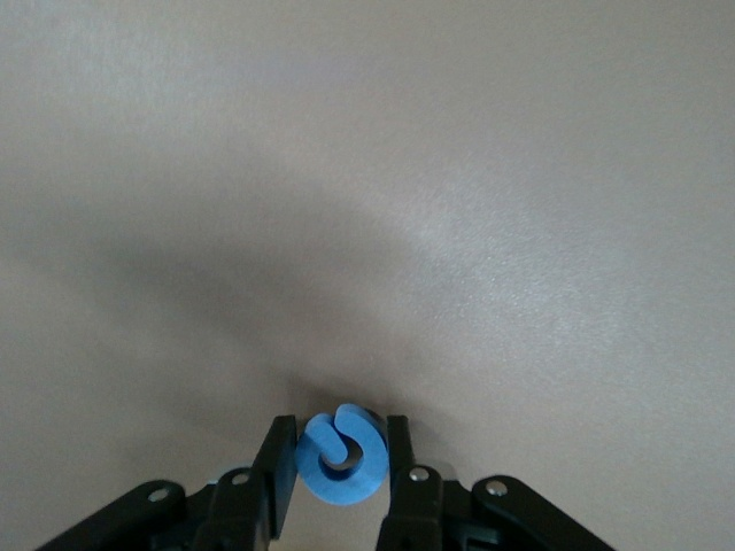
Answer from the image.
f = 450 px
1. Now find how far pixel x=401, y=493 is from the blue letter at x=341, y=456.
Straight line: 1.6 in.
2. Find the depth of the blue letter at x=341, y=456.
The camera is 5.7 in from the blue letter at x=341, y=456.
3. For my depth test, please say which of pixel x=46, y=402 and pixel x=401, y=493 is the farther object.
Pixel x=46, y=402 is the more distant one.
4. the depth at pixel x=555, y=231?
About 6.2 in from the camera.
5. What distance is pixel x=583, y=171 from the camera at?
I'd estimate 6.2 in.
